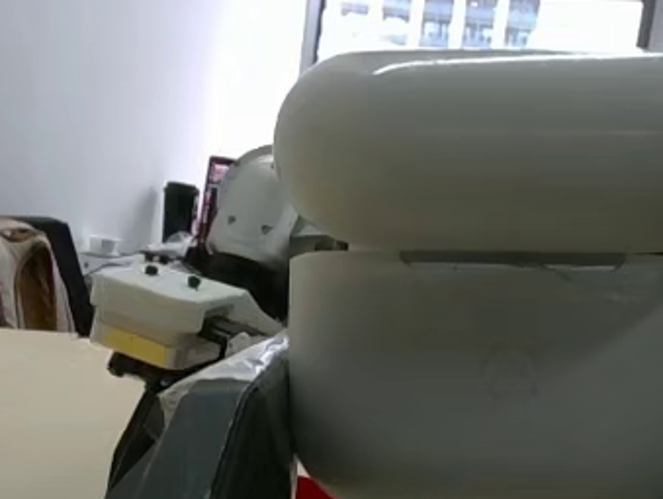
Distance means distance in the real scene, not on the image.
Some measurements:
**Question:** Say how far the spot at (200, 345) is from the spot at (229, 443). Use a full sentence.
**Answer:** distance from the spot at (200, 345) to the spot at (229, 443) is roughly 252 mm

**Question:** Do you think the spot at (597, 435) or the spot at (30, 245) is closer to the camera? Use a full sentence.
**Answer:** In the comparison between the spot at (597, 435) and the spot at (30, 245), the closer to the camera is the spot at (597, 435).

**Question:** The spot at (229, 443) and the spot at (200, 345): which is further from the camera? Use a full sentence.
**Answer:** When the spot at (229, 443) and the spot at (200, 345) are compared by camera distance, the farther is the spot at (200, 345).

**Question:** So is the spot at (529, 120) further from the camera than 50 mm, would you say? Answer yes or no.
**Answer:** yes

**Question:** The spot at (505, 149) — depth? Use a full sentence.
**Answer:** By my estimate, the spot at (505, 149) is 78 mm from the camera.

